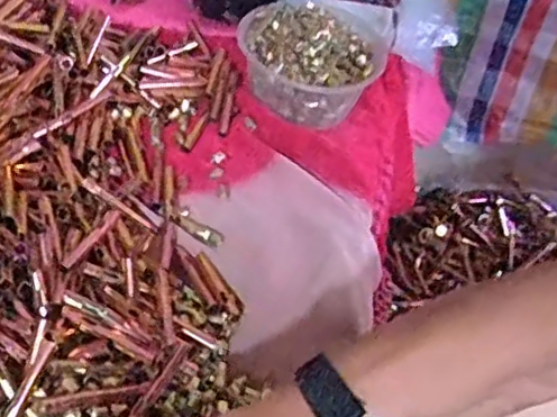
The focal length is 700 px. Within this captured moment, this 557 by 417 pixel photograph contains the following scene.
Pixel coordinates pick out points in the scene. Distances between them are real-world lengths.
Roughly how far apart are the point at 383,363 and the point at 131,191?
0.382 meters

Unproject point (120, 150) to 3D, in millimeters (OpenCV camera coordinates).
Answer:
(-170, -63, 746)

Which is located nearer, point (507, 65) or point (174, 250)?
point (174, 250)

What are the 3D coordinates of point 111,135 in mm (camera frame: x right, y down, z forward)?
(-176, -77, 728)

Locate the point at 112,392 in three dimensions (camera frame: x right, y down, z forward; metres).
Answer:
(-0.122, 0.136, 0.507)

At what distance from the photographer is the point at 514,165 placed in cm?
131.3

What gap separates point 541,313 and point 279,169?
38.8 centimetres

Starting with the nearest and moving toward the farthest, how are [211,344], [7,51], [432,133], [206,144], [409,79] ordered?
[211,344] → [7,51] → [206,144] → [409,79] → [432,133]

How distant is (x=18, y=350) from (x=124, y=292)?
92 millimetres

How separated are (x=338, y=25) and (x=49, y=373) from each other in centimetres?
53.4

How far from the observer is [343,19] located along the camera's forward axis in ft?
2.767

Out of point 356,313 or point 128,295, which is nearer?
point 128,295

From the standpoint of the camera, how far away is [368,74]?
77.3 centimetres

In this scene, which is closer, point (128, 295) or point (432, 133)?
point (128, 295)

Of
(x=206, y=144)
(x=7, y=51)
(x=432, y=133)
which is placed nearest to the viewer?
(x=7, y=51)

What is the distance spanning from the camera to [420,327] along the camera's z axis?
40.1 centimetres

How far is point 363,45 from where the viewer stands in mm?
829

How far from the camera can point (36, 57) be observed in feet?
2.358

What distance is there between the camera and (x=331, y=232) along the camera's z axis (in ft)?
2.201

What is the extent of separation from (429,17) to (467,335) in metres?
0.694

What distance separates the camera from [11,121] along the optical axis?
66.8 centimetres

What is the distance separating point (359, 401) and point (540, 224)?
937mm

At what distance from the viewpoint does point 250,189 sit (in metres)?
0.718
